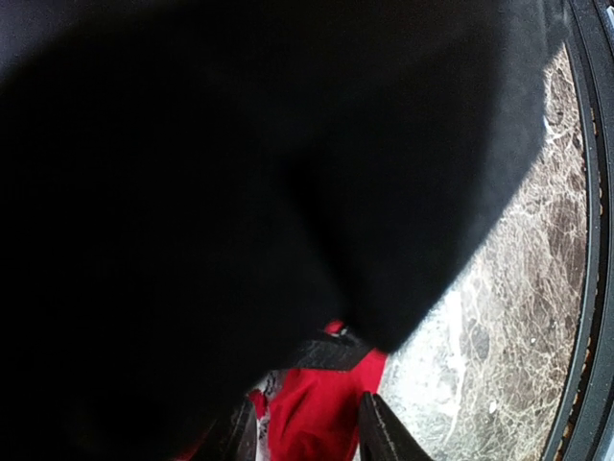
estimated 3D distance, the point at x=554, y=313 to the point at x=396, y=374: 78 mm
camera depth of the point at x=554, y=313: 114 mm
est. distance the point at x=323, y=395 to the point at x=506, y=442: 96 mm
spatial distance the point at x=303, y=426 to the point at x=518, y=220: 118 mm
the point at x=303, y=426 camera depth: 102 mm
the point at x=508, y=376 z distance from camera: 113 mm
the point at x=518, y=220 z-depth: 118 mm
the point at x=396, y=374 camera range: 117 mm
